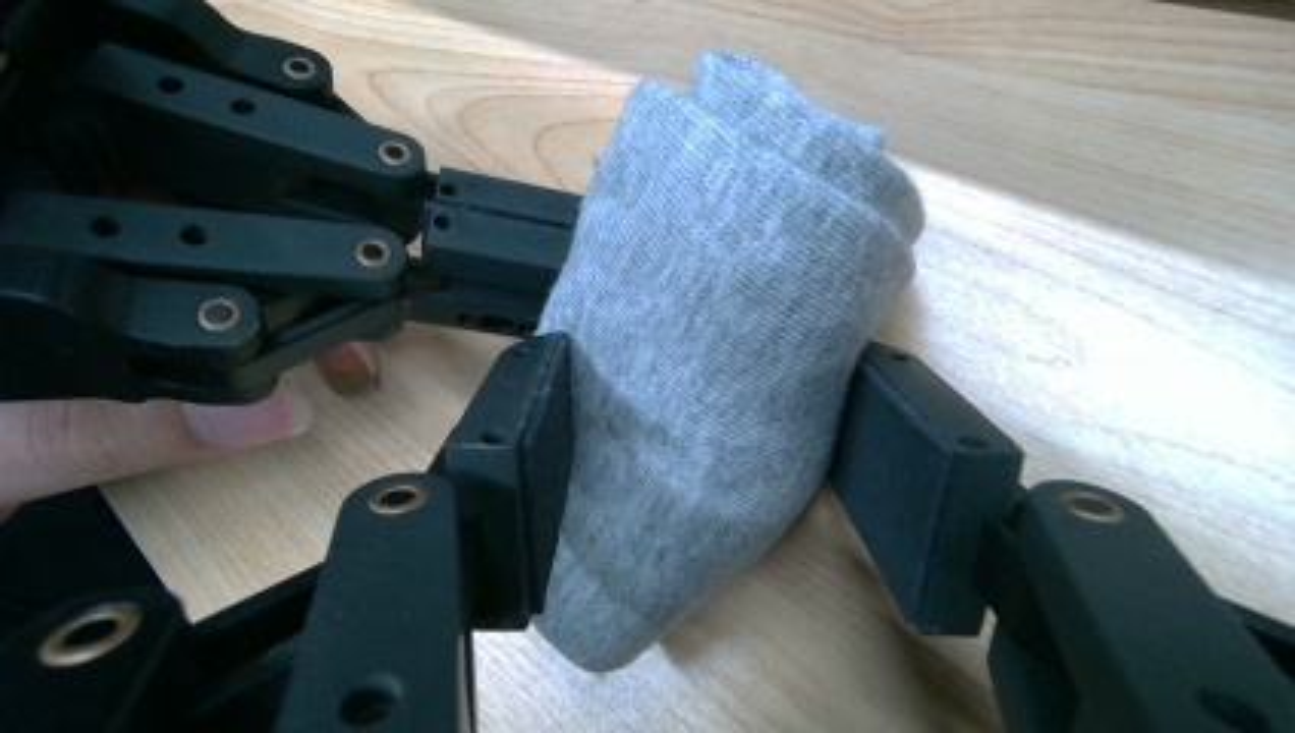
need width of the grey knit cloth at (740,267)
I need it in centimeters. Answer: 4.1 centimeters
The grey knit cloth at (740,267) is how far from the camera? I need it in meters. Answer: 0.074 meters
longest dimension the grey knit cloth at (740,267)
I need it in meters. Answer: 0.076 meters
